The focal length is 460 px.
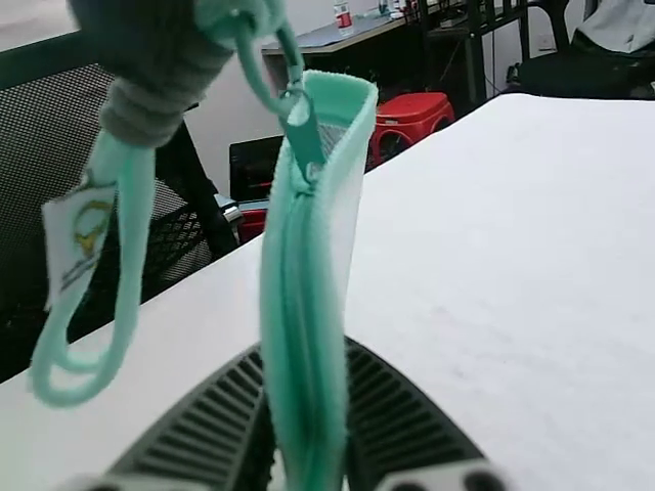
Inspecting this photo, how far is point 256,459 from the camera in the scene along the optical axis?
0.292 ft

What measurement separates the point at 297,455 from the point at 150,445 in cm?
2.9

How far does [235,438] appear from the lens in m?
0.09

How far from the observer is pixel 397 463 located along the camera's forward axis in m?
0.08

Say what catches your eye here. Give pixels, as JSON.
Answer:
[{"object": "mint-green zip slider", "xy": [301, 123]}]

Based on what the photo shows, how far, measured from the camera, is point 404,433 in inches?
3.57

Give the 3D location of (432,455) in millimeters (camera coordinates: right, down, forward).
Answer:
(21, 39, 85)

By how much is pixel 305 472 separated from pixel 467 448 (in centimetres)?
3.3

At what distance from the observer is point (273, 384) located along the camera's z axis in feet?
0.32

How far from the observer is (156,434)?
0.09 m

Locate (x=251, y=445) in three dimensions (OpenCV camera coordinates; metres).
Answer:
(-0.013, 0.039, 0.088)

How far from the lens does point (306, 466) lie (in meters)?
0.10

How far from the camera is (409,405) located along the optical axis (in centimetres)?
9.7

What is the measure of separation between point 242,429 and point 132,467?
0.065ft
